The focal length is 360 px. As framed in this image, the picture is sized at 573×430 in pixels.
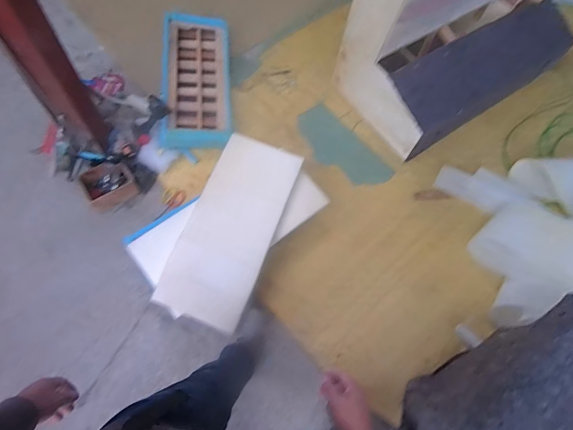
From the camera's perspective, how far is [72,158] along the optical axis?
157.8 cm

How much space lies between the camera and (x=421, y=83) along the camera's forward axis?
1.654 m

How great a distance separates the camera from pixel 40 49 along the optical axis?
1168 millimetres

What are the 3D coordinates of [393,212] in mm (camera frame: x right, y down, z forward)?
(479, -9, 1662)

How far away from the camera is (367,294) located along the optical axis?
1.537 meters

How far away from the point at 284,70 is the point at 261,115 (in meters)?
0.318

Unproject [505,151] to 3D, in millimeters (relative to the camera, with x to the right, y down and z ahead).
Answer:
(1097, -319, 1903)

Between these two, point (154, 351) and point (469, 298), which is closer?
point (154, 351)

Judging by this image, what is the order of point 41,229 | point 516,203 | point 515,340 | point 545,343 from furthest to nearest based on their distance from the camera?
point 516,203
point 41,229
point 515,340
point 545,343

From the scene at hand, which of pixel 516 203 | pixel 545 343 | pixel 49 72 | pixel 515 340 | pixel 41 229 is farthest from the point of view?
pixel 516 203

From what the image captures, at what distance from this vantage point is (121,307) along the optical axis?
140.2cm

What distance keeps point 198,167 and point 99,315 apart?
0.761 m

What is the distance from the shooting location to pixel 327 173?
162.3cm

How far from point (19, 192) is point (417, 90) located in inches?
72.85

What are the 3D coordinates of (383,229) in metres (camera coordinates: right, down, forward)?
(0.424, 0.063, 1.627)

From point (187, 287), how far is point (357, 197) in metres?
0.834

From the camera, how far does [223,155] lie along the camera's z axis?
1481 mm

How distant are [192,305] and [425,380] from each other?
874mm

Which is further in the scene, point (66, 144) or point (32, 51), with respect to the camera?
point (66, 144)

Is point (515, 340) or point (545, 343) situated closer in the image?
point (545, 343)

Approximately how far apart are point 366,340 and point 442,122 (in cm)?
103.4

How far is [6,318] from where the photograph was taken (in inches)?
54.73

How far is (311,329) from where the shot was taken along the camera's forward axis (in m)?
1.450
